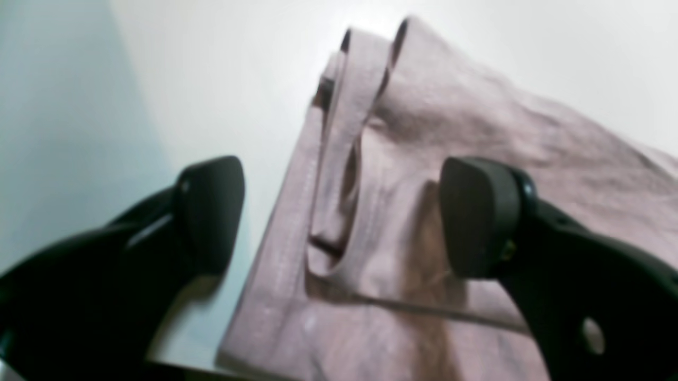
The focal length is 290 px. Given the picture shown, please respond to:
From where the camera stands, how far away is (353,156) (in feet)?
0.352

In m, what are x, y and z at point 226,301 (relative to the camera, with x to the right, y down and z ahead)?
(-0.046, 0.043, 0.113)

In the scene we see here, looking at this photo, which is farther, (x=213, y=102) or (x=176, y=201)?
(x=213, y=102)

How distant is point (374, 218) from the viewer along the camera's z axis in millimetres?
102

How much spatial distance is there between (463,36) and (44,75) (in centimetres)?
18.4

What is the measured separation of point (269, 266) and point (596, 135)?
0.148 metres

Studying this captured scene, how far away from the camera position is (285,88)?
0.415 ft

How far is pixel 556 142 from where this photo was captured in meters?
0.119

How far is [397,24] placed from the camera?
0.457 ft

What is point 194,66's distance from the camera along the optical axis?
0.397 feet

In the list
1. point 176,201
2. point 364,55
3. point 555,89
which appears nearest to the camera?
point 176,201

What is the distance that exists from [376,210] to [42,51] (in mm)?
146

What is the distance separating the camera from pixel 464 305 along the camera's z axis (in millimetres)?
106

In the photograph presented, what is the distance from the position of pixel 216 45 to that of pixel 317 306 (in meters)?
0.116

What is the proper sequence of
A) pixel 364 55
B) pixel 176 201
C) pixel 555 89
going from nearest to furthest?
pixel 176 201
pixel 364 55
pixel 555 89

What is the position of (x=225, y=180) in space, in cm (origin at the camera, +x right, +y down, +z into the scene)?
(-3.6, -0.4, 8.6)

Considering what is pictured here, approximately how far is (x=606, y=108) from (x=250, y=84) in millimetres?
187

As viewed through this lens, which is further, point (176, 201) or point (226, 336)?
point (226, 336)

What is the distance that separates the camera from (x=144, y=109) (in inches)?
4.55

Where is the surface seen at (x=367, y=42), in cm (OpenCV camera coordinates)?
(0.9, -5.8, 10.9)

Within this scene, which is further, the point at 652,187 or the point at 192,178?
the point at 652,187

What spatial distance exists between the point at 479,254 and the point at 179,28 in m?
0.144

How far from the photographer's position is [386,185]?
10.6 centimetres
